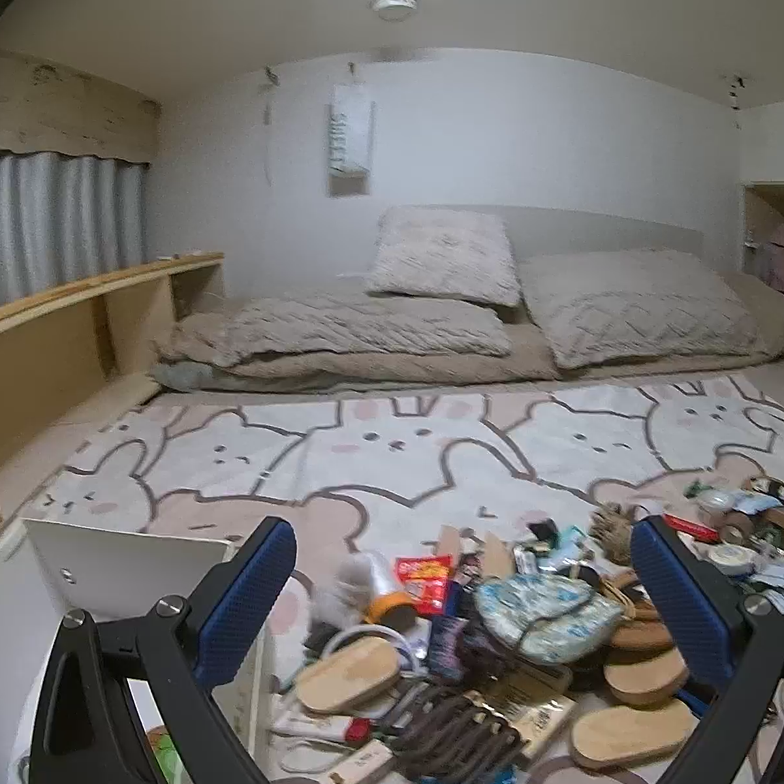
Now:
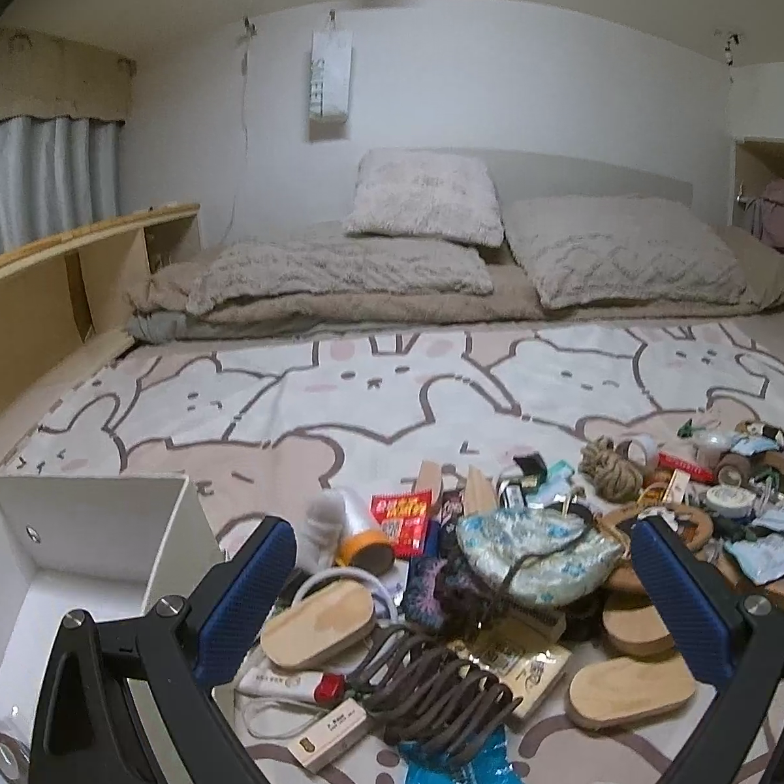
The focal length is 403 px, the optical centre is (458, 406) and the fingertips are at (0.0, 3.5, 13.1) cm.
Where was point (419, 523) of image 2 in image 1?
[440, 585]
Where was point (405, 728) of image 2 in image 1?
[425, 765]
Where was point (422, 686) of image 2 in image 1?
[441, 729]
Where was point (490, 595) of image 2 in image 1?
[504, 654]
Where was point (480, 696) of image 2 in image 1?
[492, 739]
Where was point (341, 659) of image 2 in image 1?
[368, 705]
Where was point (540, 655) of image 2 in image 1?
[547, 704]
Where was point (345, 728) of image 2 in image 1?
[372, 765]
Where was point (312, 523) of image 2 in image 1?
[342, 584]
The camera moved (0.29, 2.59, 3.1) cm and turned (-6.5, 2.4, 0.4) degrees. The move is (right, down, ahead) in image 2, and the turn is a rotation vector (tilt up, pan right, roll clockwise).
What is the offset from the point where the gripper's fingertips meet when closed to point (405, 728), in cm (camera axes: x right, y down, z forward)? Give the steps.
In image 1: (425, 765)
Lens distortion: too large to triangulate
Depth by eye ≈ 16.9 cm
Right of the camera ≈ -3.0 cm
Down from the camera ≈ 17.9 cm
Offset = (right, down, depth) - fingertips = (-3.0, 17.9, 16.9) - (0.0, 3.5, 13.1) = (-3.0, 14.4, 3.8) cm
Between the fingers? no
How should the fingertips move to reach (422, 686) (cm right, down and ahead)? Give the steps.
In image 1: (441, 729)
Lens distortion: too large to triangulate
Depth by eye ≈ 18.5 cm
Right of the camera ≈ -2.0 cm
Down from the camera ≈ 15.7 cm
Offset = (right, down, depth) - fingertips = (-2.0, 15.7, 18.5) - (0.0, 3.5, 13.1) = (-2.0, 12.2, 5.4) cm
Between the fingers? no
